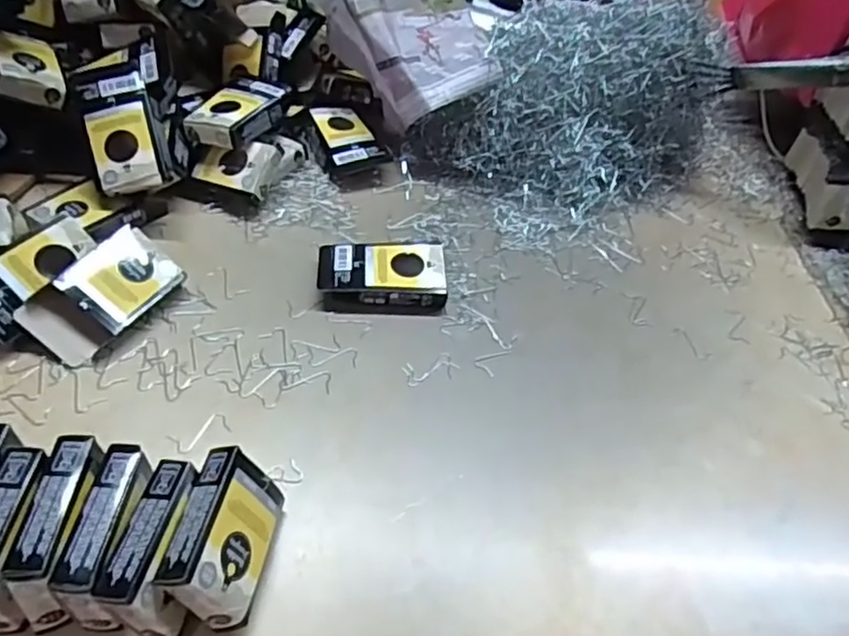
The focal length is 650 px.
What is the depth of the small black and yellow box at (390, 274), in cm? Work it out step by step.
Edges: (316, 280), (447, 280)
True span: about 10.2 cm
Span in the image = 447 - 316 = 131 px
Depth = focal length * true span / span in the image = 650 * 10.2 / 131 = 50.6 cm
